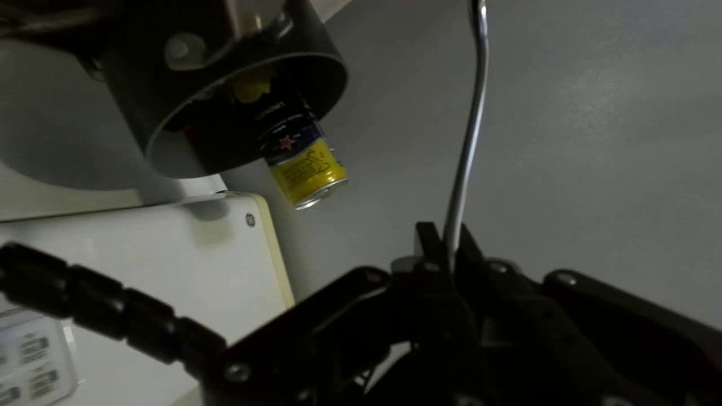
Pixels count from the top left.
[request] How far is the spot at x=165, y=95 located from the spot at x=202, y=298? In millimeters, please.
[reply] 196 mm
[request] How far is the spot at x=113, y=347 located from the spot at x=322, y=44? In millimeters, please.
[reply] 250 mm
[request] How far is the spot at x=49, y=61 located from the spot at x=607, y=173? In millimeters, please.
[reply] 497 mm
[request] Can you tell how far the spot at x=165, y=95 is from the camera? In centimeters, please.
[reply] 24.3 cm
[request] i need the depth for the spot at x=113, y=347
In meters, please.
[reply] 0.281 m
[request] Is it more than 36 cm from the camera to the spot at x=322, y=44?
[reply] no
